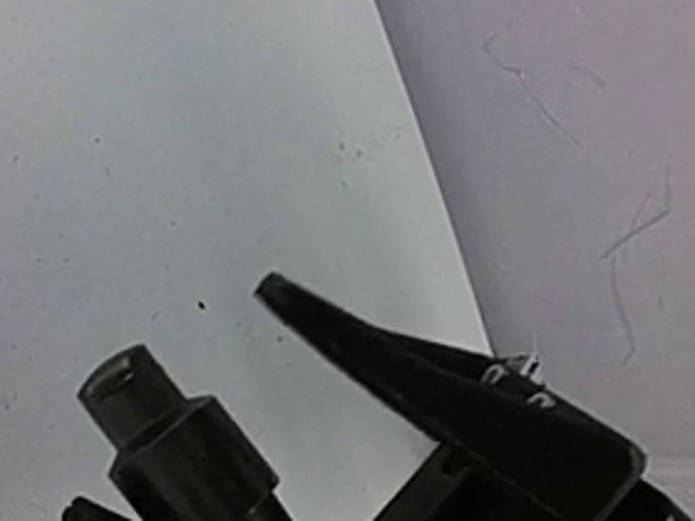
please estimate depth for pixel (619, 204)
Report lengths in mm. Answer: 817 millimetres
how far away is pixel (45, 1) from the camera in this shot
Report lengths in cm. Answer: 47.2 centimetres
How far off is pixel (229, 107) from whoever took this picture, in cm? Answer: 60.2 centimetres
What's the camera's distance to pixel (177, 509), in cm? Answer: 16.5 centimetres
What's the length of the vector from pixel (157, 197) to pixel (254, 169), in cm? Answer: 10.8 centimetres
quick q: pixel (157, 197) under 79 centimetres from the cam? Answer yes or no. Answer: yes
